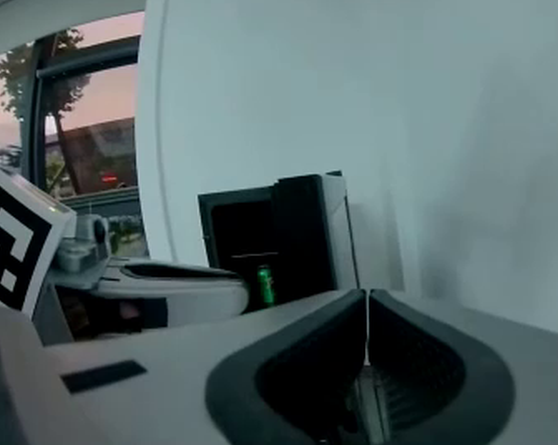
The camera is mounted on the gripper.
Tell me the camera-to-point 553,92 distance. Close to 22.8 cm.
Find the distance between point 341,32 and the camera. The camera is 91.9 cm from point 341,32.
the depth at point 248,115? Estimated at 99.2 cm.
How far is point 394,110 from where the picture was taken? About 82.5 cm from the camera.
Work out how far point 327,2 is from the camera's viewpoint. Close to 90.0 cm.
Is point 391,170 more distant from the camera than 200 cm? no
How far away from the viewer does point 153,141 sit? That's 100.9 cm.
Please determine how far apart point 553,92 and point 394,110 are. Just about 63.5 cm.
